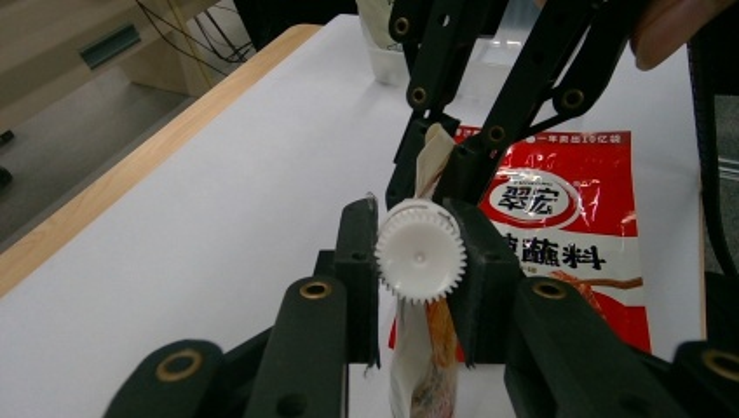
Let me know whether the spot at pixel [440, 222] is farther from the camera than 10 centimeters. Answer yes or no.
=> no
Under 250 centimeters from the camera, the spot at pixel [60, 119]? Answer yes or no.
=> yes
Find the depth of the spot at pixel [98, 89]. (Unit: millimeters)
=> 1858
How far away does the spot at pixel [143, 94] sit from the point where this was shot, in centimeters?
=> 176.8
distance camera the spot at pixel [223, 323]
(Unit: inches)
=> 11.1
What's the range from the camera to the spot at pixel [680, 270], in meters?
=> 0.261
